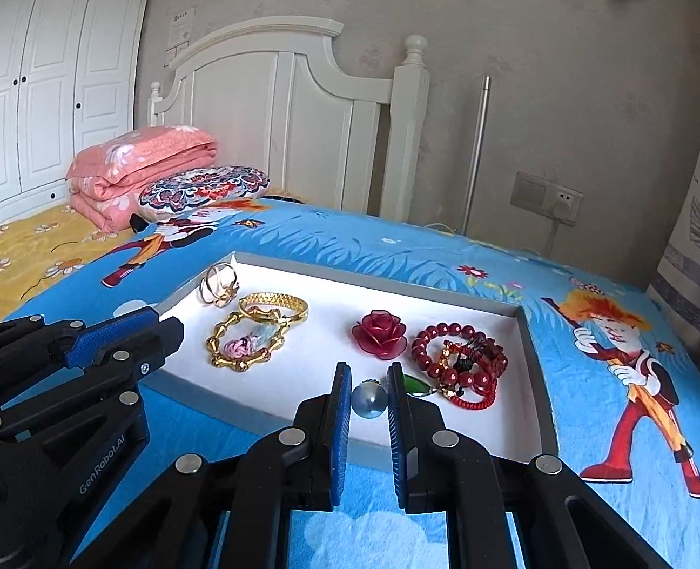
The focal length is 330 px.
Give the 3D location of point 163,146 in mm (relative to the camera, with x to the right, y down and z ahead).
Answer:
(-680, -501, 1000)

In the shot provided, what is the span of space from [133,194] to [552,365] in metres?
1.209

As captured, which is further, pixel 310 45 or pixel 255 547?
pixel 310 45

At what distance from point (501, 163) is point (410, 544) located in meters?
0.817

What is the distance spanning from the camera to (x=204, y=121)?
3.976 feet

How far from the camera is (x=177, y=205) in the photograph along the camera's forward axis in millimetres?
712

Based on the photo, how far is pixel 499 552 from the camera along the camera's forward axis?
0.130ft

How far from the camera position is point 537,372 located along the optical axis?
205mm

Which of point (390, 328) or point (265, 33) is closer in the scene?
point (390, 328)

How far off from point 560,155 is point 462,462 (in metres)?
0.821

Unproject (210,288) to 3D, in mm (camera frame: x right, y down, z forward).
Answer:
(-122, 3, 275)

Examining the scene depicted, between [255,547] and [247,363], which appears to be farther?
[247,363]

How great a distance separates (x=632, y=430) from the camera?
0.588ft

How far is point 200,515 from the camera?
0.054m

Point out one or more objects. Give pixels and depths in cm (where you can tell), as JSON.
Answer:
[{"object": "gold chain bracelet", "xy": [242, 365]}, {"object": "green drop", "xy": [416, 386], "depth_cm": 22.1}]

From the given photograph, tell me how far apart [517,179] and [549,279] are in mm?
415

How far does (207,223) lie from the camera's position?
48.2cm

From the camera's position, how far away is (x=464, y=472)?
0.206ft
